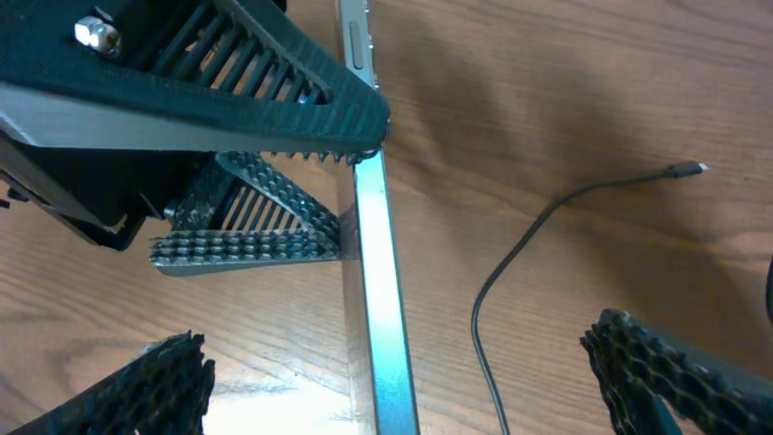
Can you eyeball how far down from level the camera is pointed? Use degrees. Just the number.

76

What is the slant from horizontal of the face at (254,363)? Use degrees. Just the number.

0

